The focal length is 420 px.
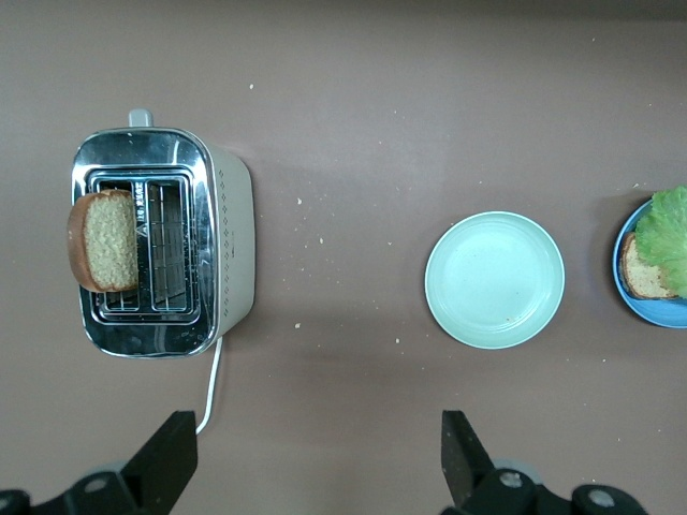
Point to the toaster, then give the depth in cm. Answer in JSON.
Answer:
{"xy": [232, 247], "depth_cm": 48.9}

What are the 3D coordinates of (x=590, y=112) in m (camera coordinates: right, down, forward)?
(0.343, -0.211, 0.580)

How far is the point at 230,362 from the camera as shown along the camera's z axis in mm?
633

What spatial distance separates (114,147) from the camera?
423 millimetres

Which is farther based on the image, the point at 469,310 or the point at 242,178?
the point at 469,310

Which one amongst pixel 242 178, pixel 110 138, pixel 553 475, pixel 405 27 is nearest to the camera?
pixel 110 138

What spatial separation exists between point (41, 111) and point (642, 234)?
87.6cm

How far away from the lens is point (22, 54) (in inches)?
23.34

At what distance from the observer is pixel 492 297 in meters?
0.603

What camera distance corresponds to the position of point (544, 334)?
2.017 ft

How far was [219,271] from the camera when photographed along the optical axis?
1.459 feet

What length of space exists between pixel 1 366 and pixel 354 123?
2.163ft

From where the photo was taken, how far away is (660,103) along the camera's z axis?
0.576 meters

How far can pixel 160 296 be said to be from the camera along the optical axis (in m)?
0.449

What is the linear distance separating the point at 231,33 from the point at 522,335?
59.9cm

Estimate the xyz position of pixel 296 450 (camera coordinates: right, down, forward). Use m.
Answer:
(-0.078, 0.293, 0.644)

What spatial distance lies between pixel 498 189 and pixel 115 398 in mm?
662

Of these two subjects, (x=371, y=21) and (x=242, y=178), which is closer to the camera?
(x=242, y=178)
